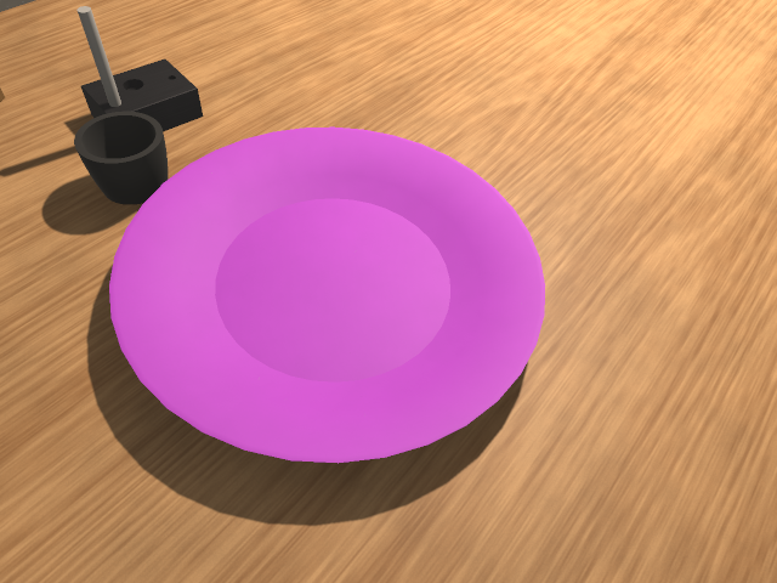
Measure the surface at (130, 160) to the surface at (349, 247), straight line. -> 14.6 centimetres
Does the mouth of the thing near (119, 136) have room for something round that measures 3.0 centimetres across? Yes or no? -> yes
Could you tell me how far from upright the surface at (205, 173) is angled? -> 65°
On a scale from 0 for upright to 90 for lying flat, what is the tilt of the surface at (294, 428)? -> 65°
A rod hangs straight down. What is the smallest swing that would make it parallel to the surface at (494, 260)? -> 65°
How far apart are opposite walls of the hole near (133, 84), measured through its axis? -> 1.5 centimetres
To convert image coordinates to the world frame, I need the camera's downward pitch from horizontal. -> 52°
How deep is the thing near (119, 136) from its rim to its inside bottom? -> 3.6 centimetres
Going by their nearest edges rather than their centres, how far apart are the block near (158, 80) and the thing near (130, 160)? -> 1.6 centimetres
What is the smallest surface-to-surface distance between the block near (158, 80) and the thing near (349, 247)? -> 7.0 centimetres
